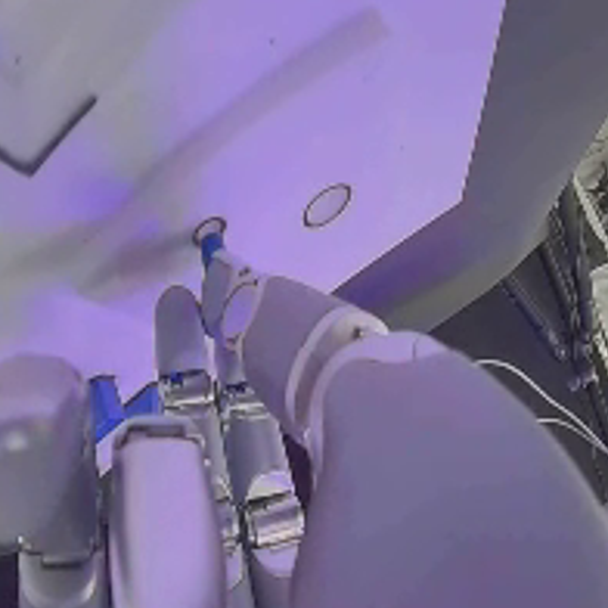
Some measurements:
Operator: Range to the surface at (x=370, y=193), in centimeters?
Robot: 19 centimeters.
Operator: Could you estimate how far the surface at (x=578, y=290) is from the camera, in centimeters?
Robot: 61 centimeters.
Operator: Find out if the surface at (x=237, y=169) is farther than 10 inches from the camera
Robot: Nope.
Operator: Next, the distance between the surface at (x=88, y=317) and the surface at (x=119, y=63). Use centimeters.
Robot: 9 centimeters.
